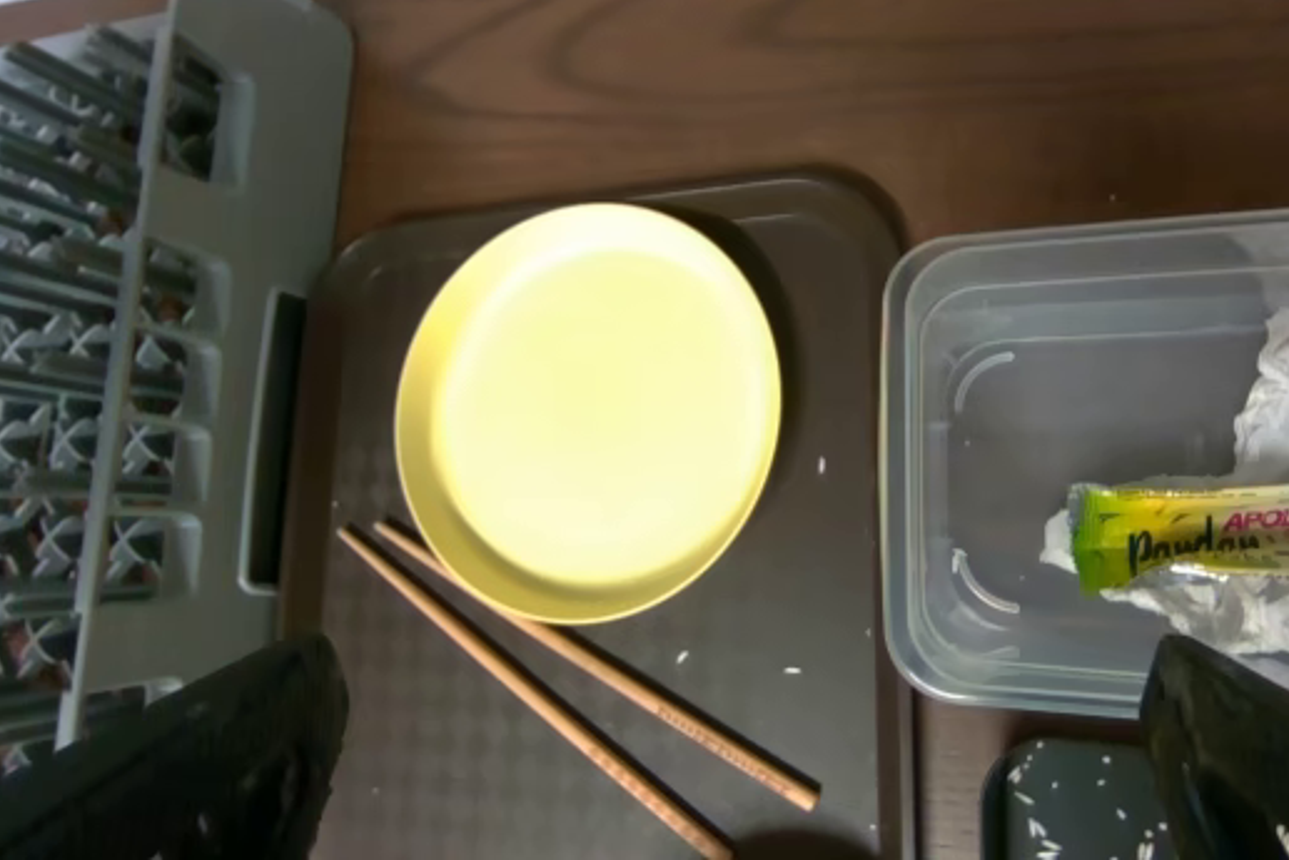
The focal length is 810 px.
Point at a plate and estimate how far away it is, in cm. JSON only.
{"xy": [587, 390], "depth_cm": 37.6}
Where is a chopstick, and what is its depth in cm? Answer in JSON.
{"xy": [509, 674], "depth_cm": 36.3}
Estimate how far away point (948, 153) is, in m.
0.348
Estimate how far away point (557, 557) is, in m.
0.367
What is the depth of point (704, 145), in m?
0.382
